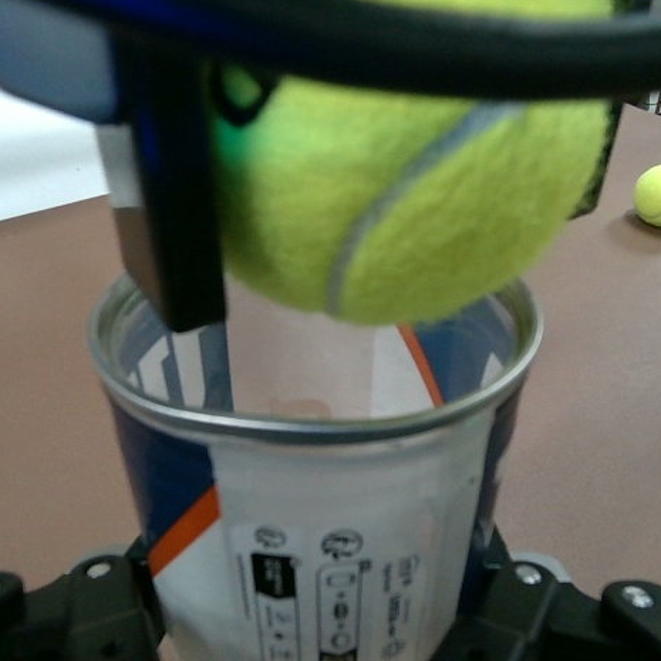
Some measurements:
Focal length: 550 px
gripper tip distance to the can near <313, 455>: 99 millimetres
